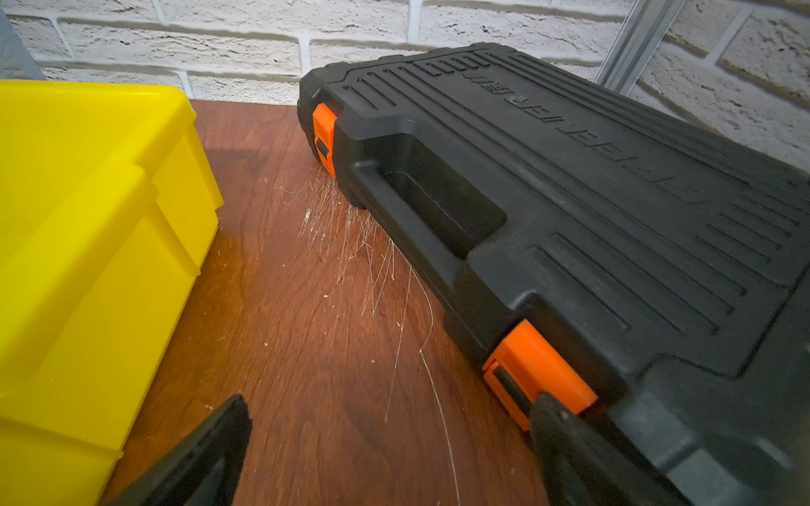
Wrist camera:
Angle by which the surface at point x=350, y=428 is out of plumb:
90 degrees
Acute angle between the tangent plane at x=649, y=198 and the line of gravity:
89 degrees
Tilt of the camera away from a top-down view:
40 degrees
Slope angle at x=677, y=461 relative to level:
28 degrees
